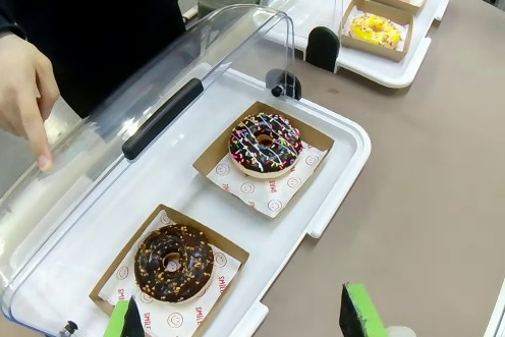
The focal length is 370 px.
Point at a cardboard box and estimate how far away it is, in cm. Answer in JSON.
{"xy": [400, 16], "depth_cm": 62.4}
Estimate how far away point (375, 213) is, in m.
0.451
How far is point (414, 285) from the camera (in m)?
0.398
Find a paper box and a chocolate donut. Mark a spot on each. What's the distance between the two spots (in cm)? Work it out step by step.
Paper box: at (181, 322), depth ≈ 39.7 cm
Chocolate donut: at (181, 243), depth ≈ 40.6 cm
Difference across the image ≈ 9.0 cm
Depth difference = 40.6 − 39.7 = 0.9 cm
Straight-line distance = √(difference across the image² + depth difference²) = √(9.0² + 0.9²) = 9.0 cm
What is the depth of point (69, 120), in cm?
181.0
